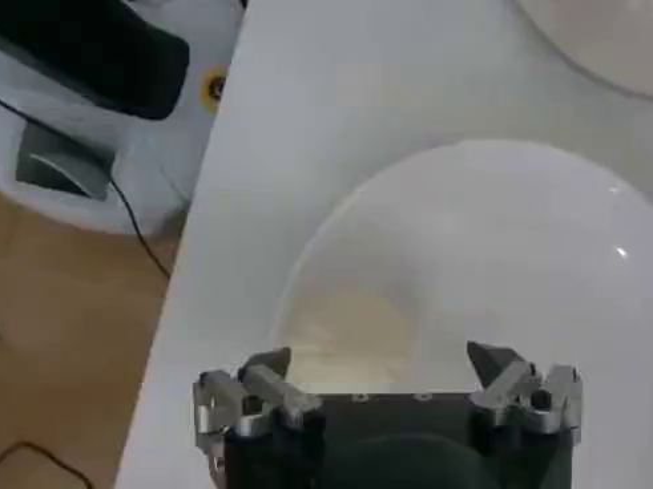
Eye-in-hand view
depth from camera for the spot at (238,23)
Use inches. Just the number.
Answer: 33.6
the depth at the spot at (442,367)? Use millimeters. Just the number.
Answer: 287
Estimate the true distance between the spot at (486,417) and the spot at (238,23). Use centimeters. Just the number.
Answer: 90.1
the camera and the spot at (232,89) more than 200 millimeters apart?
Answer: yep
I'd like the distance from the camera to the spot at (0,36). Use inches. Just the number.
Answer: 23.9
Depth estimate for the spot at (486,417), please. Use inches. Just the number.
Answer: 4.7
